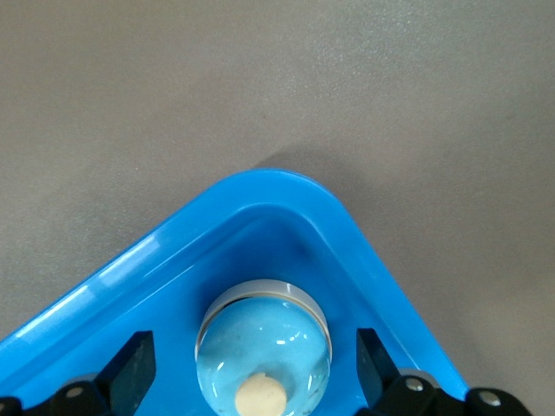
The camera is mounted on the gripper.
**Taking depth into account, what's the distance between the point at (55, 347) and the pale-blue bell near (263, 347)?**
3.5 inches

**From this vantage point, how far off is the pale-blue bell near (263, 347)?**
5.5 inches

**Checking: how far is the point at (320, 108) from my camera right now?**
6.0 inches

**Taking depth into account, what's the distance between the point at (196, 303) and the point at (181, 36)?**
4.8 inches

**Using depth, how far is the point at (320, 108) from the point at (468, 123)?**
2.7 inches

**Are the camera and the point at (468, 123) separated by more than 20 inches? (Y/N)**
N

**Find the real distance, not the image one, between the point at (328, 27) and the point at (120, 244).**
5.4 inches

